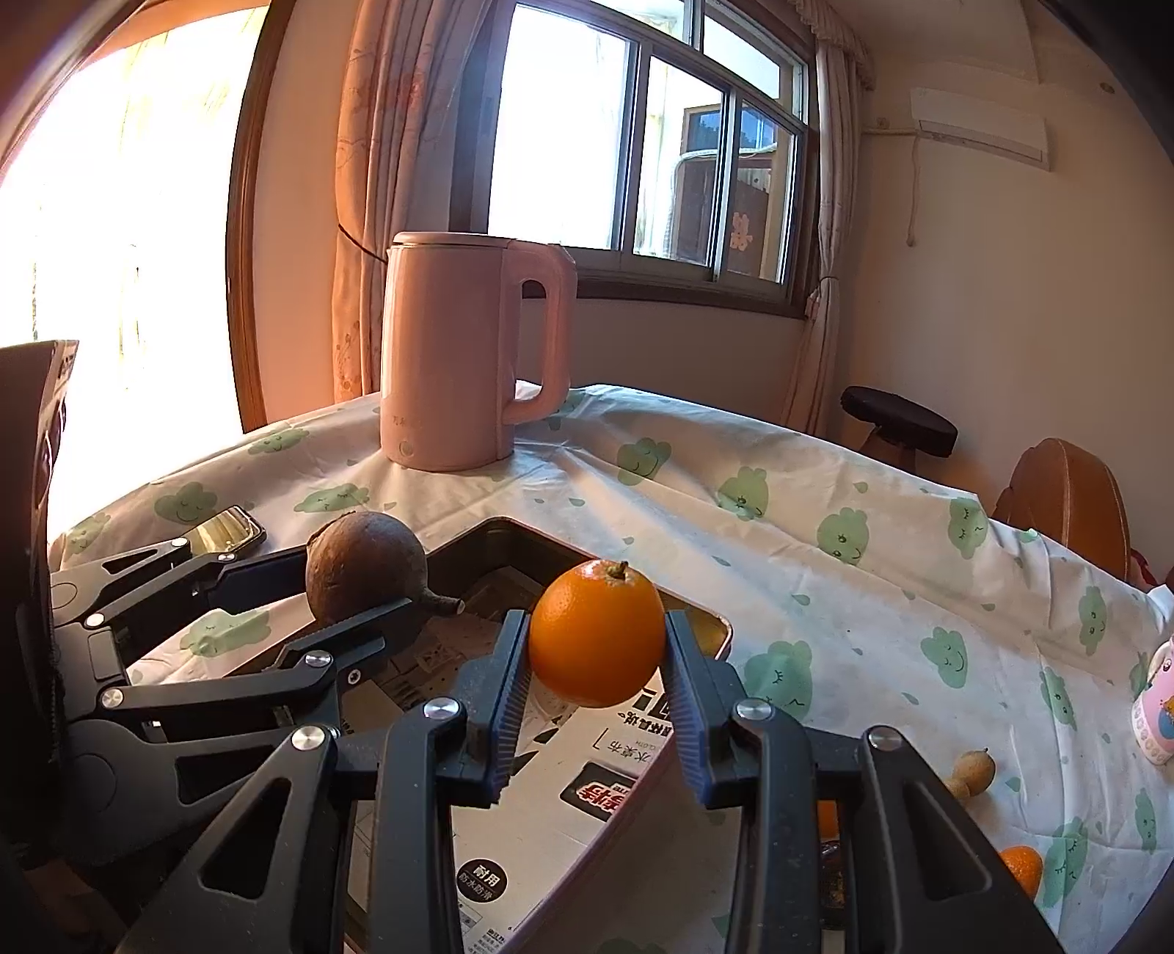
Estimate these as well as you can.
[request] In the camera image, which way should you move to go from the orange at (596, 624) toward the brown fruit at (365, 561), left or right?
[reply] left
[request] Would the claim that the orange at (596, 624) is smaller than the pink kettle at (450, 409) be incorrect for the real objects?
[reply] no
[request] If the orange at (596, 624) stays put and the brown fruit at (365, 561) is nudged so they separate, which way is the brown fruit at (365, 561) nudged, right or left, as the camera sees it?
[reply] left
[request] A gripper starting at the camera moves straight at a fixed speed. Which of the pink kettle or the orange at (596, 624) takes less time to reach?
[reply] the orange
